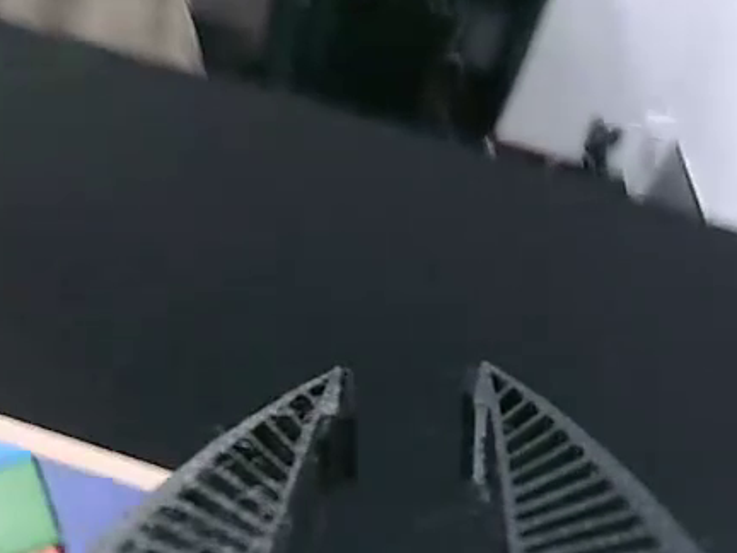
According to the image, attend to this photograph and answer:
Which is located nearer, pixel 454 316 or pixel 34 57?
pixel 454 316

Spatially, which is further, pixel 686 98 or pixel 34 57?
pixel 686 98

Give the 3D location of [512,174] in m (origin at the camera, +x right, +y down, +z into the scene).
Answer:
(0.089, -0.062, 0.470)

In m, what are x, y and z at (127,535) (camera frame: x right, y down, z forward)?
(-0.027, 0.029, 0.090)

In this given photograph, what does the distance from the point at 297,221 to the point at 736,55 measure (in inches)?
46.02

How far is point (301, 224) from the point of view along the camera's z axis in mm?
398

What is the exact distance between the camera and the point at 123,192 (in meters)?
0.389

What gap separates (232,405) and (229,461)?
215mm

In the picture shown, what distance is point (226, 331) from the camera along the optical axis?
33.9 cm

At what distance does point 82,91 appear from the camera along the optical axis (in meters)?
0.438

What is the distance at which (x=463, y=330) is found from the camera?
369 millimetres

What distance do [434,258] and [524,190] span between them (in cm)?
9.6

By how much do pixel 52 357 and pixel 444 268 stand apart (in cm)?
18.7

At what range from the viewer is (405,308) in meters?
0.372

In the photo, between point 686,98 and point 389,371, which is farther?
point 686,98

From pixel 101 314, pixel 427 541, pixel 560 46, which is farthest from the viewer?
pixel 560 46

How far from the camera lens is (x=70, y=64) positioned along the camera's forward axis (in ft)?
1.490

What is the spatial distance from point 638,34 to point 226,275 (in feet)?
4.339

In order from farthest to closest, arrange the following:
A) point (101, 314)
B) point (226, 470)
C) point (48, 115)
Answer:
point (48, 115) > point (101, 314) > point (226, 470)

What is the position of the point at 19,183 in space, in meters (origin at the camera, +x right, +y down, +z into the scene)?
(-0.166, -0.045, 0.378)

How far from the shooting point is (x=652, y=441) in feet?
1.135

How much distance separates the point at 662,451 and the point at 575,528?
0.914ft

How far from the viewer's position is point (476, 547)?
29.3 centimetres
